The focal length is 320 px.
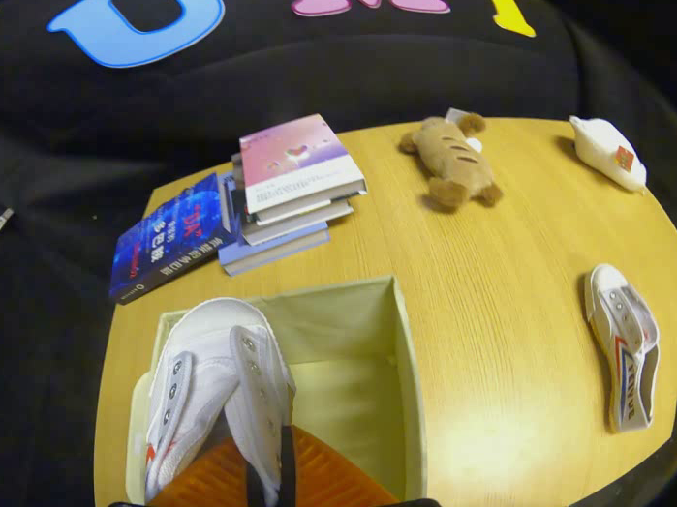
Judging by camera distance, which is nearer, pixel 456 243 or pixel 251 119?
pixel 456 243

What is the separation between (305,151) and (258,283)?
0.236 metres

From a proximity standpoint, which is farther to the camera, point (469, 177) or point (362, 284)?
point (469, 177)

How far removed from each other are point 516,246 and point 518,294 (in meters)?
0.085

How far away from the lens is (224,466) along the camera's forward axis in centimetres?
8.2

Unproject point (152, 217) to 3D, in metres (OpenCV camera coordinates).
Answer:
(-0.322, -0.086, 0.492)

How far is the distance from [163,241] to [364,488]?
47.3 cm

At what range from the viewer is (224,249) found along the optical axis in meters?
0.428

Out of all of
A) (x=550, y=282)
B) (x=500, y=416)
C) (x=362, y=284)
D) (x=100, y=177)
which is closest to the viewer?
(x=362, y=284)

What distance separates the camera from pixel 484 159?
451mm

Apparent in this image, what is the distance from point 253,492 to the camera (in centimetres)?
6.8

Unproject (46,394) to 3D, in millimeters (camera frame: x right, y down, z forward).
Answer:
(-615, 324, 395)

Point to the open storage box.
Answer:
(408, 377)

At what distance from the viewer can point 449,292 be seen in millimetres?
376

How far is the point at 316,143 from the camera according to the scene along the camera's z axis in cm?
46.8

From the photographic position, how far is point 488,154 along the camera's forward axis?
1.730ft

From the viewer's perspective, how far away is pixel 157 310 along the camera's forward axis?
417mm

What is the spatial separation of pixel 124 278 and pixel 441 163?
0.531 meters
